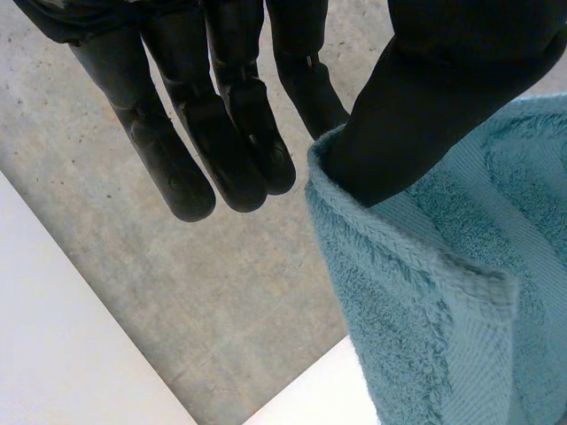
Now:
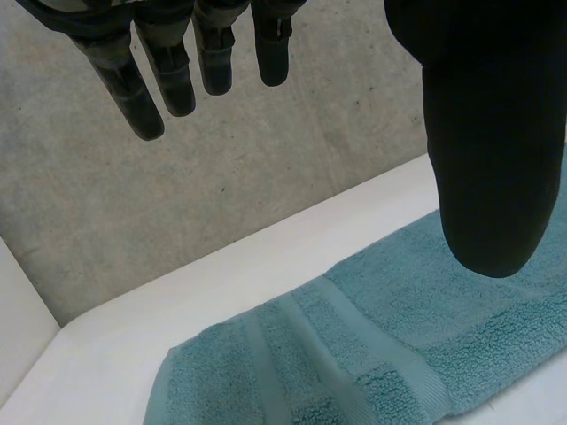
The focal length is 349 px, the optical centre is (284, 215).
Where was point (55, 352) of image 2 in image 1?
out of view
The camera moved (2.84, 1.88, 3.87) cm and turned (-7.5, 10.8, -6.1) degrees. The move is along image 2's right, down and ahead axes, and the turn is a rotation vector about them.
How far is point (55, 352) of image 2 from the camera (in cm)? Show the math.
In image 1: out of view, so can't triangulate
Depth ≈ 52.4 cm
